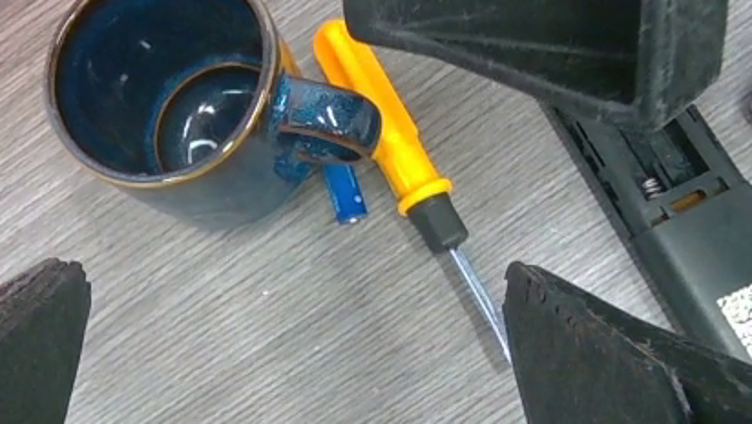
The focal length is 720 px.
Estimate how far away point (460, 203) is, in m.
0.239
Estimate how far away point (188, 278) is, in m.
0.251
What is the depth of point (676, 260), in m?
0.210
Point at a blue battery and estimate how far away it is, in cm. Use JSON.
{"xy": [344, 190], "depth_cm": 23.7}
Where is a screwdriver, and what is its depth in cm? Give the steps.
Position in the image: (349, 63)
Edges: (398, 203), (442, 177)
Apparent size = √((442 − 398)² + (203 − 177)²) = 51 px
True size ≈ 1.6 cm
Distance from the camera = focal length × true size ÷ apparent size = 720 × 1.6 ÷ 51 = 22.6 cm
